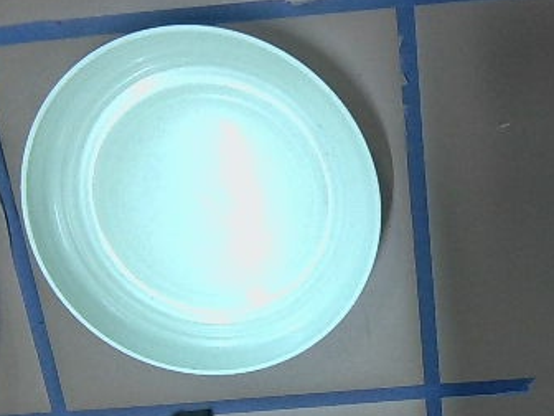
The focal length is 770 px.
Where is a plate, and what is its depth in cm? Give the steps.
Location: (203, 200)
Opposite edges: (23, 200), (380, 200)
Span in the image = 380 - 23 = 357 px
Actual span ≈ 19.7 cm
Distance from the camera = focal length × actual span / span in the image = 770 × 19.7 / 357 = 42.5 cm
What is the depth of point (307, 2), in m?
0.410
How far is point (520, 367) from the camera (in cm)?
47.9
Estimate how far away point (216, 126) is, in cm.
42.7
